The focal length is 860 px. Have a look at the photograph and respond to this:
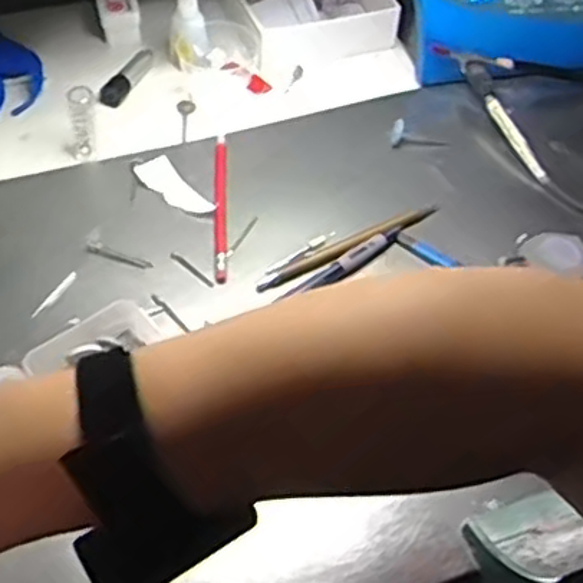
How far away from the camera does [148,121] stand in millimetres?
667

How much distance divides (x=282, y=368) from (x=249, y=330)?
0.067ft

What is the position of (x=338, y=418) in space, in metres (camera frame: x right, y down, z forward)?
(0.016, 0.045, 0.306)

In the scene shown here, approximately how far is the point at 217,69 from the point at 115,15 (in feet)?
0.328

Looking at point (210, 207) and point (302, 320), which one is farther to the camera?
point (210, 207)

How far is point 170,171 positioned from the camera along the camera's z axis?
24.49 inches

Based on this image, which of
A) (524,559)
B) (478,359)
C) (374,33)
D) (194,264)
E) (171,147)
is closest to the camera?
(478,359)

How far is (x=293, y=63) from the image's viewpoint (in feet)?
2.348

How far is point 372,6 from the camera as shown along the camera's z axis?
76.4 cm

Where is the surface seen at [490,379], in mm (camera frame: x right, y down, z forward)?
(69, 30, 300)

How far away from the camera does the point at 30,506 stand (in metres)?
0.285

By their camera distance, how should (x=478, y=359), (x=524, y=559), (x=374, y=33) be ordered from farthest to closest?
(x=374, y=33) > (x=524, y=559) > (x=478, y=359)

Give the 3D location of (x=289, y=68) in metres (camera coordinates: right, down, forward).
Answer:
(-0.002, -0.188, 0.714)

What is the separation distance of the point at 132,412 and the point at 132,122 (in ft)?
1.357

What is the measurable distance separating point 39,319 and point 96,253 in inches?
2.61

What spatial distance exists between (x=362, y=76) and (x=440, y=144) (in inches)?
4.44

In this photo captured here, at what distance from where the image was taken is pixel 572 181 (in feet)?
2.156

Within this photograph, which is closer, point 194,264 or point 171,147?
point 194,264

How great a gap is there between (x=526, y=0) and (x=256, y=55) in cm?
22.9

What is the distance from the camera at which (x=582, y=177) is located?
0.661m

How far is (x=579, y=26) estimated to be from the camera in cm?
72.1

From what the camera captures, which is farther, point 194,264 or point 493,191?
point 493,191

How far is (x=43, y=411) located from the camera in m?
0.300
